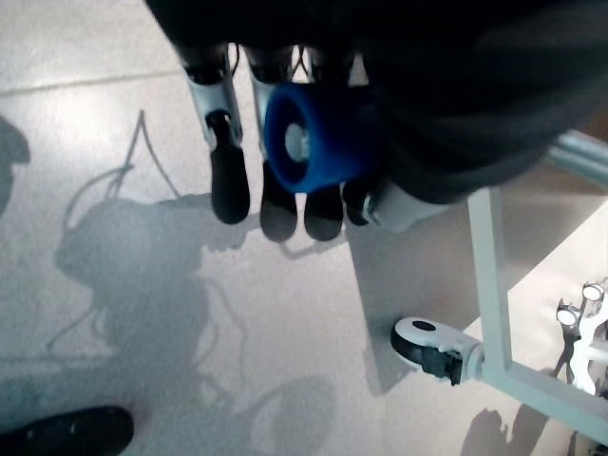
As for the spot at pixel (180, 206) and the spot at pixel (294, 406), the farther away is the spot at pixel (294, 406).
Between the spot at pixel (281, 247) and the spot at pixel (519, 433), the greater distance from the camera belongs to the spot at pixel (519, 433).
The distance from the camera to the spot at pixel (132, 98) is 14.8 inches.
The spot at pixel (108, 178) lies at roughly 14.5 inches from the camera.
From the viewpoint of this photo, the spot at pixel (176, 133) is 15.9 inches away.
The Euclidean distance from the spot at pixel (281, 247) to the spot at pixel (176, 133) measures 8.9 inches.
